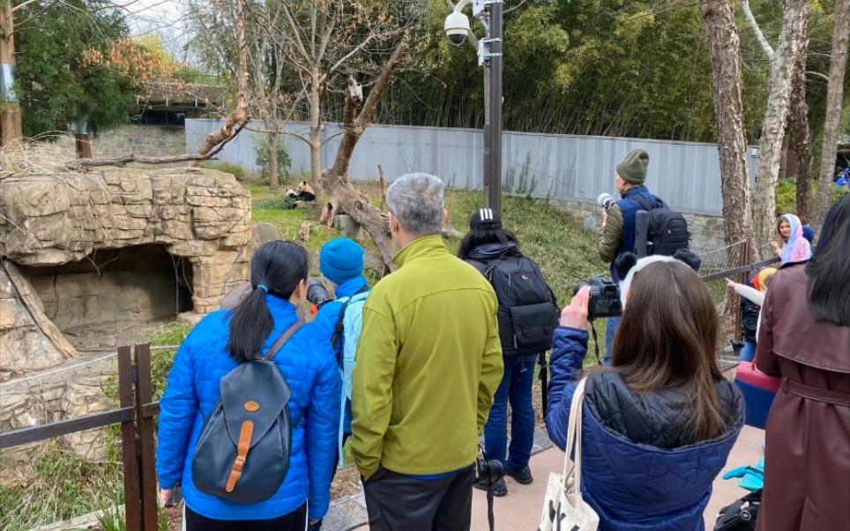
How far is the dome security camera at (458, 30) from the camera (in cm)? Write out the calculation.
Opposite edges: (457, 12), (457, 45)
Real size ≈ 34.3 cm
Apparent size = 45 - 12 = 33 px
Focal length ≈ 650 px
Distance from the camera = focal length * real size / apparent size = 650 * 34.3 / 33 = 675.6 cm
